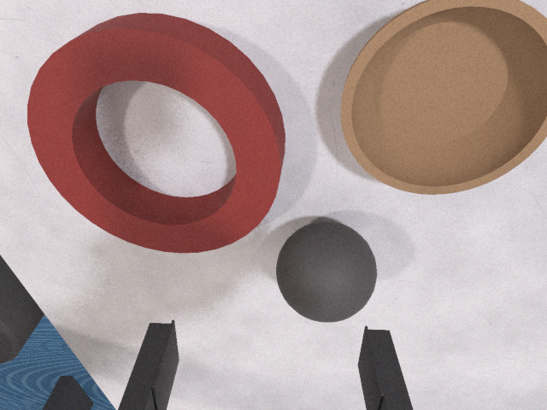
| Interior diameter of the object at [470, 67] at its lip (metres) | 0.072 |
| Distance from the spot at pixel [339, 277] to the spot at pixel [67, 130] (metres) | 0.139 |
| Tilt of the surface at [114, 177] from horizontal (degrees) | 90 |
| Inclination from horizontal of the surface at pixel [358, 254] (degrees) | 76 |
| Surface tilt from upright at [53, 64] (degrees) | 90 |
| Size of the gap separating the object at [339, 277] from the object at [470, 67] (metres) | 0.035 |
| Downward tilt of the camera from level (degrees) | 52 |
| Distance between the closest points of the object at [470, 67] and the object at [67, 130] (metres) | 0.028 |
